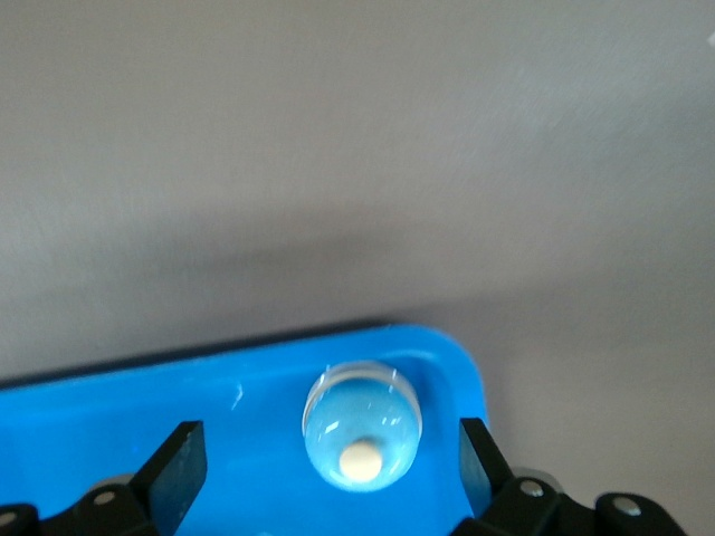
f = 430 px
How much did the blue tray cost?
The photo can't show what the tray cost.

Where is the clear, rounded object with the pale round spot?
It is in the blue tray, near the tray's rounded corner.

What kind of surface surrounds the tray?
A plain, smooth grey surface

Need depth of the spot at pixel (564, 146) from the camera. Reply in plain English.
The spot at pixel (564, 146) sits about 21.2 cm away.

Distance from the spot at pixel (361, 429) to the spot at pixel (627, 327)? Reply in plain English.
approx 15.0 cm

Under 30 cm from the camera, the spot at pixel (361, 429)?
yes

In this image, is the spot at pixel (627, 327) over 10 cm away from the camera?
yes

